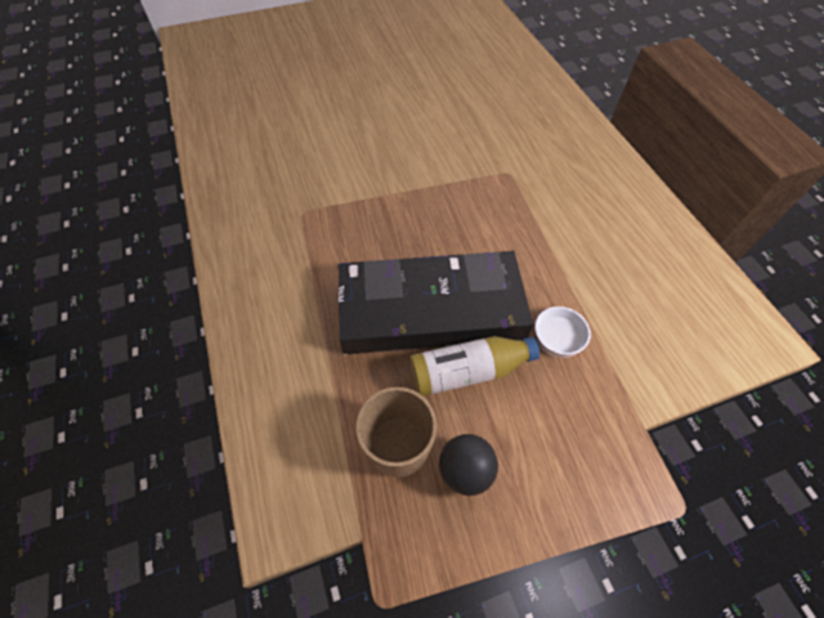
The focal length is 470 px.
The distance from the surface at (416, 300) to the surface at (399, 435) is 0.176 m.
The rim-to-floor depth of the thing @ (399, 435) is 0.081 m.
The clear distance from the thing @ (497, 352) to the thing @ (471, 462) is 0.061 m.
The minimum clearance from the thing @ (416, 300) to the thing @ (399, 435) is 0.087 m.
